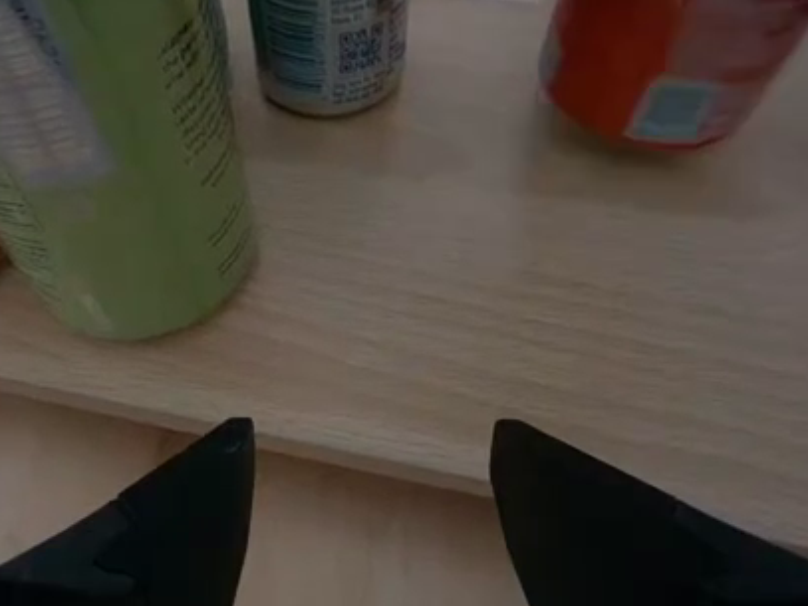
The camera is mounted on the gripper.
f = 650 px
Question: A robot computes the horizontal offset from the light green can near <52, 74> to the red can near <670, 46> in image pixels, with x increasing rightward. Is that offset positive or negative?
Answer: positive

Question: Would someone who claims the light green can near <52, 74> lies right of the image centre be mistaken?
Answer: yes

